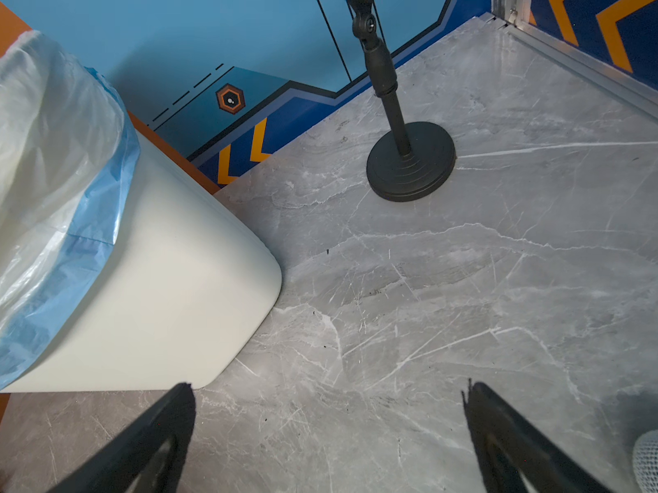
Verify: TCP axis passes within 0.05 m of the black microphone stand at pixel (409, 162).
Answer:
nope
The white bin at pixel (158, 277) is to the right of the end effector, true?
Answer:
nope
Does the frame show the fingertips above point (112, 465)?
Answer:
Yep.
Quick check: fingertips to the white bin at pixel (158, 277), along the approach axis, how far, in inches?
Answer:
Around 5.2 in to go.
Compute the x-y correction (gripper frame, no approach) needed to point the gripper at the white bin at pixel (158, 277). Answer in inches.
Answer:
Move the gripper 5.5 in to the left and 1.7 in down.
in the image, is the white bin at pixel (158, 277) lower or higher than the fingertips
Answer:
In the image, the white bin at pixel (158, 277) appears higher than the fingertips.
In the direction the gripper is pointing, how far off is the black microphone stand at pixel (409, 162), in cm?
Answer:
Roughly 28.9 cm ahead of the tips.
